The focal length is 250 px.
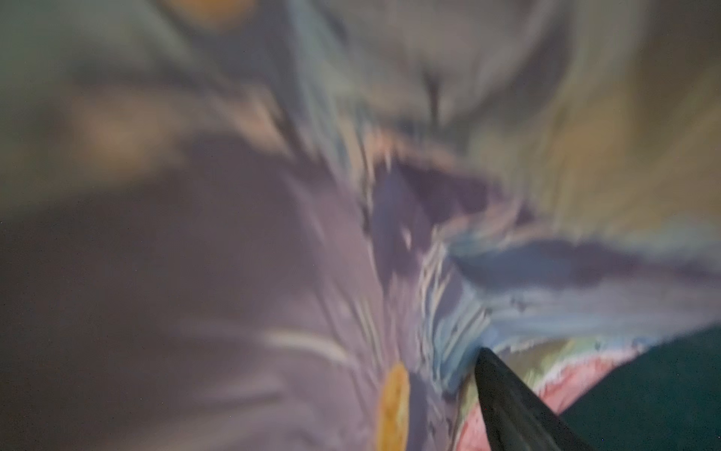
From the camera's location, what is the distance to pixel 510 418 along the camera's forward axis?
74 millimetres

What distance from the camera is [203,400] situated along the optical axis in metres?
0.066

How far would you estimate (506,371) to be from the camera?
0.268ft

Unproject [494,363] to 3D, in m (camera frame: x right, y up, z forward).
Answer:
(0.042, -0.045, 0.086)

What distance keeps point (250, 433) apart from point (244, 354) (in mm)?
19

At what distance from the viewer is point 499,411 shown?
8.0cm

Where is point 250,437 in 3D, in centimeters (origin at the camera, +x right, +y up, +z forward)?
(-3.3, -5.6, 7.0)

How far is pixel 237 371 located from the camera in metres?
0.072

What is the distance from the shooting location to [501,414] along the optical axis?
0.079m

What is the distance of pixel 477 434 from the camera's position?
11.7 centimetres

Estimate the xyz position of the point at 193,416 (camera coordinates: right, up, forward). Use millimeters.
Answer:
(-44, -46, 63)

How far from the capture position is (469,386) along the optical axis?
12.3cm

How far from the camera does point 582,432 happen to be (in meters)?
0.155
